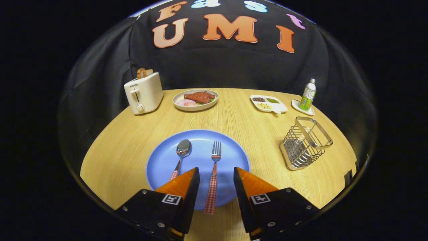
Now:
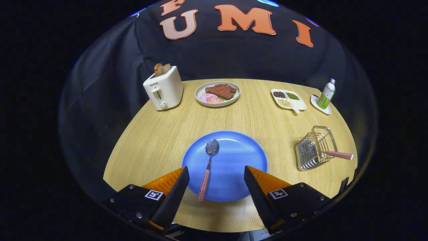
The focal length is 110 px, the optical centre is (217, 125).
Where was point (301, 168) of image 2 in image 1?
[292, 167]
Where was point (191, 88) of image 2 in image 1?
[171, 95]
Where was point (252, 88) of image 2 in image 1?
[231, 95]
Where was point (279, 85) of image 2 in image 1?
[259, 92]
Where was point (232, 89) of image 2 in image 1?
[210, 95]
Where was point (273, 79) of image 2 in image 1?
[252, 88]
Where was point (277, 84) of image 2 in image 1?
[257, 91]
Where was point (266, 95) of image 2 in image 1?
[245, 101]
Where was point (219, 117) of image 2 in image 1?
[194, 120]
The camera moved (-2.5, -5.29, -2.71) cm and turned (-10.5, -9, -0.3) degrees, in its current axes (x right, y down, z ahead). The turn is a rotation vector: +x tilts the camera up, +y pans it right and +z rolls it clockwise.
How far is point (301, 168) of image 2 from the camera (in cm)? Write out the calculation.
In image 1: (292, 167)
Lens distortion: too large to triangulate
Depth ≈ 18.9 cm
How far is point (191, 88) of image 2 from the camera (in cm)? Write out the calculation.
In image 1: (171, 95)
Lens distortion: too large to triangulate
Depth ≈ 57.6 cm
